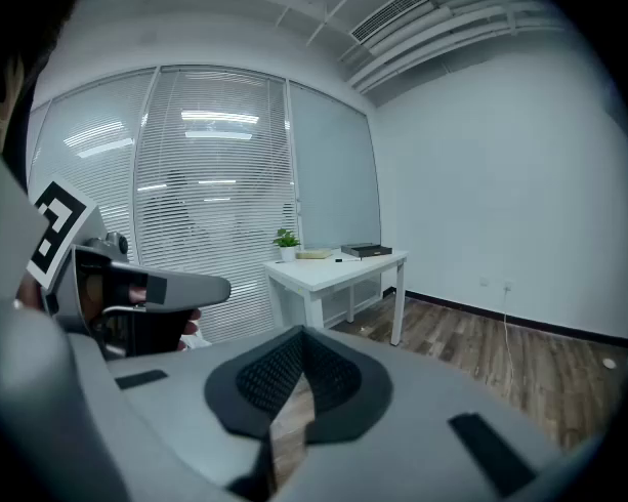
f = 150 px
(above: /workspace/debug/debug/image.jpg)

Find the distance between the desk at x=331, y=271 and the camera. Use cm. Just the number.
67

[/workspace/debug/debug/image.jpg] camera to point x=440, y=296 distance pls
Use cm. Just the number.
141

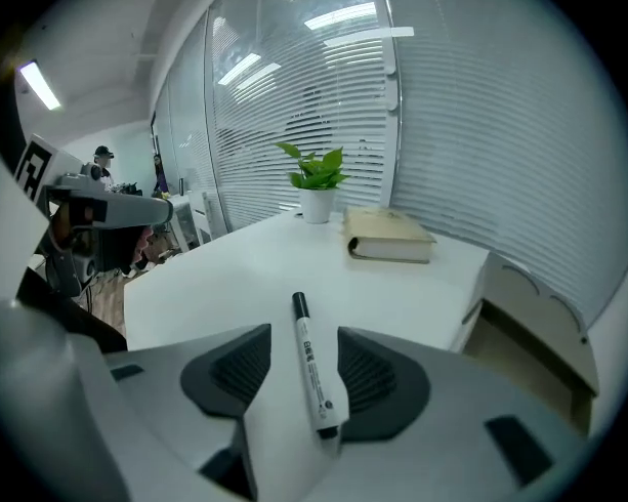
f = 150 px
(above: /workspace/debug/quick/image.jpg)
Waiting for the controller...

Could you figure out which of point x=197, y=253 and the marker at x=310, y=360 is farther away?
point x=197, y=253

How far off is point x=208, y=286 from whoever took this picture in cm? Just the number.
21

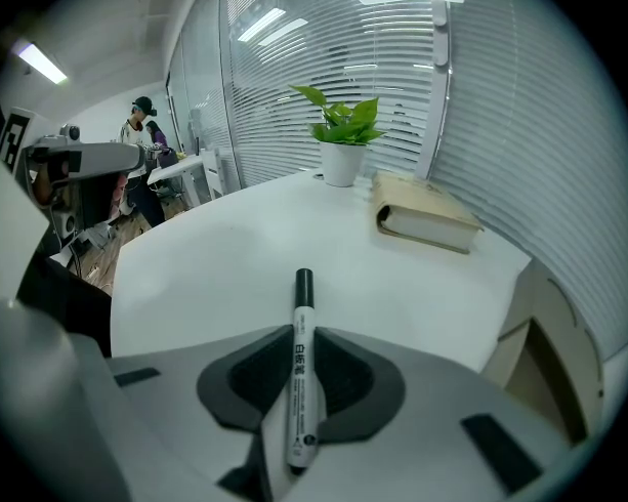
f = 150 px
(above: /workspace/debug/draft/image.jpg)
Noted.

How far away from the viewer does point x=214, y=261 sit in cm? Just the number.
17

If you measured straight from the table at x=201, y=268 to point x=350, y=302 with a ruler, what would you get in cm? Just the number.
17

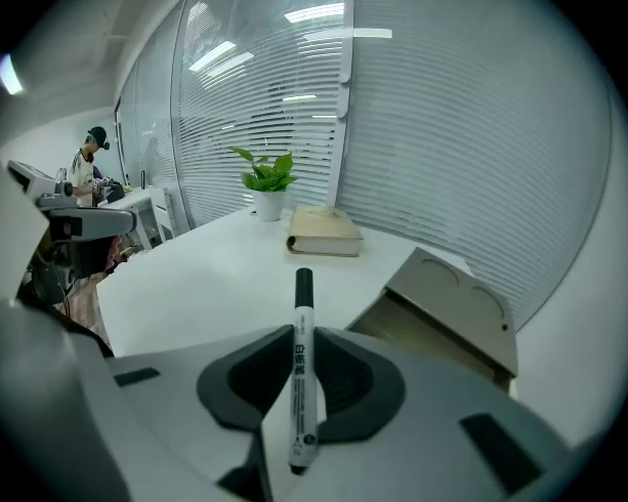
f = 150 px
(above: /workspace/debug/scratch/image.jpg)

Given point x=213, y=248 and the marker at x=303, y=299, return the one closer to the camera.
marker at x=303, y=299

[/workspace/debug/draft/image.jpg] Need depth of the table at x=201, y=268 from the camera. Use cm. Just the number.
16

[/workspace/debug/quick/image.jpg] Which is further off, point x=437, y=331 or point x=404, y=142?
point x=404, y=142

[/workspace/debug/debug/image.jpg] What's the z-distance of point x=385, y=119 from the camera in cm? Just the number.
155

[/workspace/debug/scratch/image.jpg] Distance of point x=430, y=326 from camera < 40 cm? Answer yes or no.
yes

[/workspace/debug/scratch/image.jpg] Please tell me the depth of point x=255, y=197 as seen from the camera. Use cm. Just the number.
42

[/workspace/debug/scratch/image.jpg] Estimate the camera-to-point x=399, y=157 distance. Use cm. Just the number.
37

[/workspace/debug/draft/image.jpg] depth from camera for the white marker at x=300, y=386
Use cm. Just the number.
9

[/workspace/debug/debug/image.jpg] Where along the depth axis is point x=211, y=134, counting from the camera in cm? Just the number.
75

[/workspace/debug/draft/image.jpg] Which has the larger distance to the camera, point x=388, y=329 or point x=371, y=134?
point x=371, y=134

